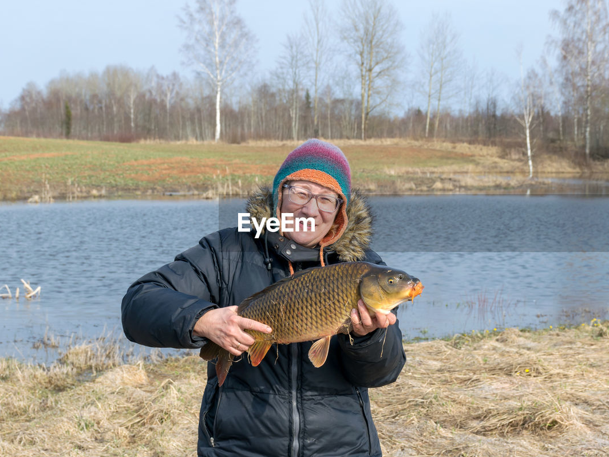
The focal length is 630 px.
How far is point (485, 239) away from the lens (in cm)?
1751

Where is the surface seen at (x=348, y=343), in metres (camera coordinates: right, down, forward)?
(0.15, 0.38, 2.10)

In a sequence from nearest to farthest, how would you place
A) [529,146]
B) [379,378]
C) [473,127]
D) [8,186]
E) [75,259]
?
[379,378]
[75,259]
[8,186]
[529,146]
[473,127]

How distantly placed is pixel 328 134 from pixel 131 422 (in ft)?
186

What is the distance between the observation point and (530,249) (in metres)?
16.4

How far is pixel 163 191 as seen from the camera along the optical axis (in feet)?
97.9

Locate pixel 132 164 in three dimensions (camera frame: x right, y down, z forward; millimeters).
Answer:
(-10127, -3766, 37323)

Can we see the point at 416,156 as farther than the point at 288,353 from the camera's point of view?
Yes

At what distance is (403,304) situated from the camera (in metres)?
10.0

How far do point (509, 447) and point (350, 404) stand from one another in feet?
6.90

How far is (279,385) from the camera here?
2235 mm

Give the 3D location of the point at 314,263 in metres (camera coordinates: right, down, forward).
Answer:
(0.04, 0.14, 2.43)

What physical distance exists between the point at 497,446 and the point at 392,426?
2.57 ft

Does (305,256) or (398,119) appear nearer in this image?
(305,256)

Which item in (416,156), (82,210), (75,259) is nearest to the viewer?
(75,259)

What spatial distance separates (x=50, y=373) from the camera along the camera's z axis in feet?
20.4

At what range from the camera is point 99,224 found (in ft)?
64.1

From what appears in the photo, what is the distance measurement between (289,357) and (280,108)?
6477 centimetres

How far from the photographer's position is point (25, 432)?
4.43 meters

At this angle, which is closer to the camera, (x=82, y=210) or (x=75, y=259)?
(x=75, y=259)

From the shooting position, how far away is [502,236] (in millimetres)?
18337

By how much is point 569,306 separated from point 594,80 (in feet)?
123

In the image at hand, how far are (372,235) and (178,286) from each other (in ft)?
2.67
